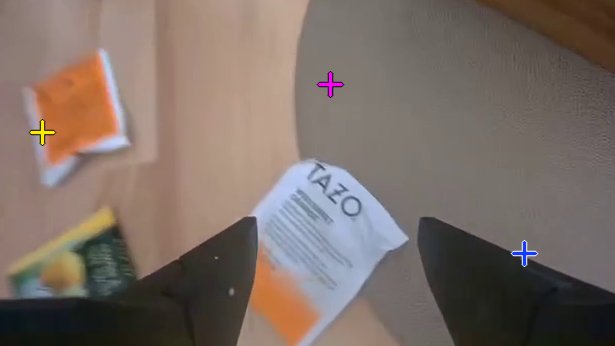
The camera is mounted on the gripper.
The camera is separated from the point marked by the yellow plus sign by 22.4 cm.
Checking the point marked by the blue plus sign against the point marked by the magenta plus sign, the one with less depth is the point marked by the blue plus sign.
